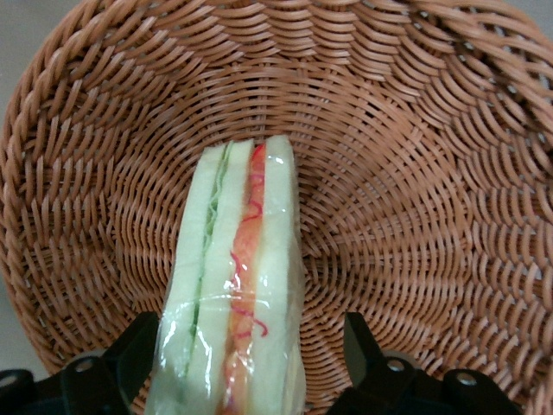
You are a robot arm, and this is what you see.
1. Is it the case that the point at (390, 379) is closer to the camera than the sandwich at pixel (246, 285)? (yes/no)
Yes
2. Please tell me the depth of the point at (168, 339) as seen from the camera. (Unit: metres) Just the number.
0.127
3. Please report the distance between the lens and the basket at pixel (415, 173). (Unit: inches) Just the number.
6.8
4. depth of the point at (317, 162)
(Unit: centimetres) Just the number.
18.0
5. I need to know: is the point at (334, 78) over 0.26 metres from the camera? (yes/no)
No
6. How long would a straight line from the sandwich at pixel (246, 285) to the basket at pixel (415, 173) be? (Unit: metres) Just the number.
0.105
